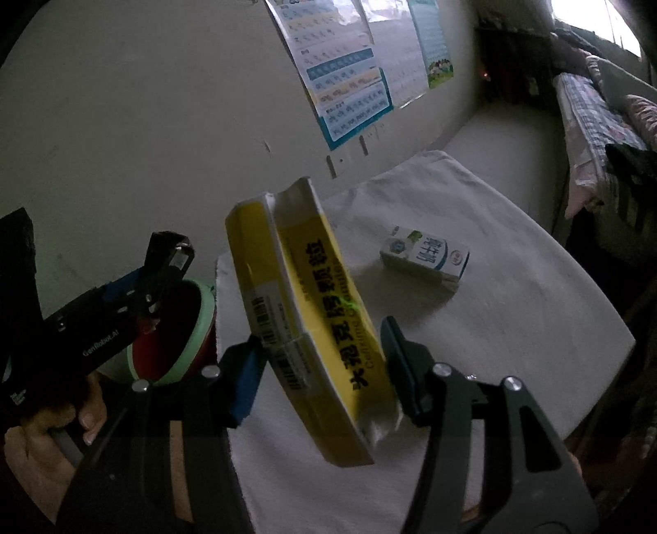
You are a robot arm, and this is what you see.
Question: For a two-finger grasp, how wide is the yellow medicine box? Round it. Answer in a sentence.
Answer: The breadth of the yellow medicine box is about 0.04 m.

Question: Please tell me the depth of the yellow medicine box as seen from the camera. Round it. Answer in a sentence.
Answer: The yellow medicine box has a depth from the camera of 0.10 m.

